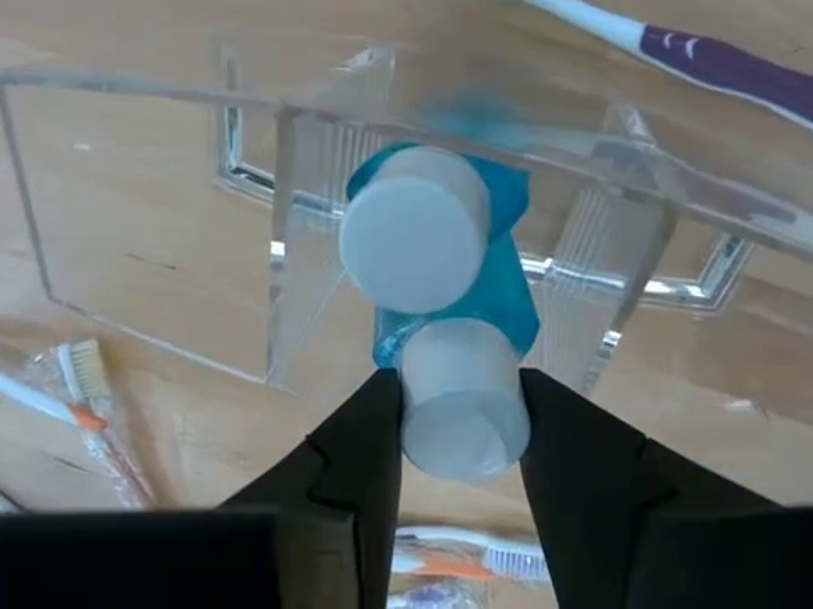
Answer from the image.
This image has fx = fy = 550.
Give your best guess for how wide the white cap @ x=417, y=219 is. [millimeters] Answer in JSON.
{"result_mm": 22}
